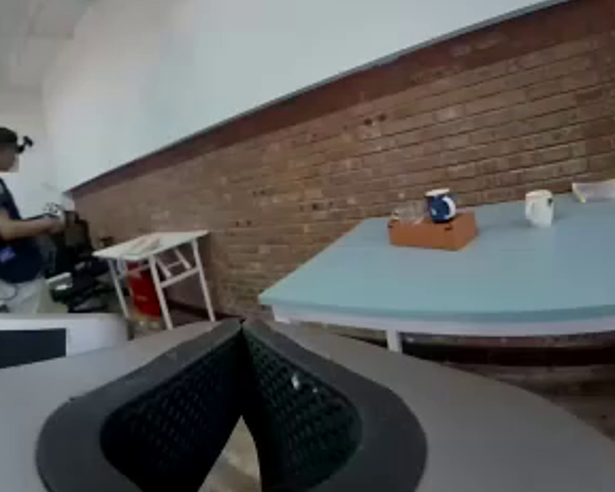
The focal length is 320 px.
Pixel (x=128, y=7) — depth? Answer in a sentence.
From the look of it, pixel (x=128, y=7) is 178cm from the camera.
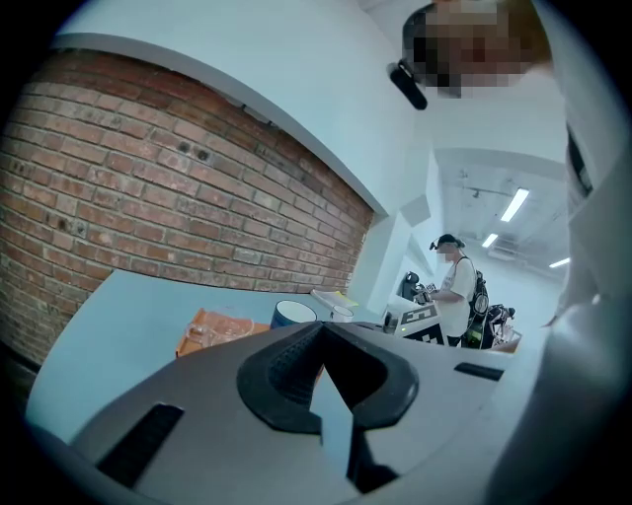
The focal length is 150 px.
Pixel (x=353, y=253) — depth? Answer in a sentence.
From the look of it, pixel (x=353, y=253) is 103cm from the camera.
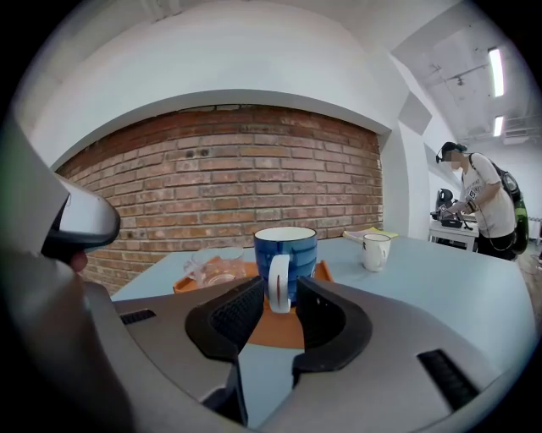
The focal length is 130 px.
The red brick wall near (x=219, y=169) — depth? Answer in a sentence.
From the look of it, the red brick wall near (x=219, y=169) is 51cm from the camera.
